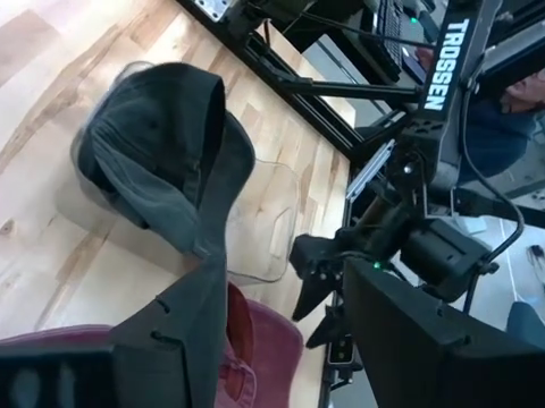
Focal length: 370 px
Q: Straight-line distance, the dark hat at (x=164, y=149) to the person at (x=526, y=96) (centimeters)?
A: 109.8 centimeters
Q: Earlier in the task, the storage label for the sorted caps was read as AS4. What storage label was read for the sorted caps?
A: The storage label for the sorted caps was AS4.
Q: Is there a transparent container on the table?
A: Yes, there is.
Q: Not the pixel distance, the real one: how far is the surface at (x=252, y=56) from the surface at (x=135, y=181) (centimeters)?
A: 45.0 centimeters
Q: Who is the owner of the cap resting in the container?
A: The photo cannot show that.
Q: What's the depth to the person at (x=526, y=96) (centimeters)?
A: 106.4 centimeters
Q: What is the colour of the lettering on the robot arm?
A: The lettering on the robot arm is white.
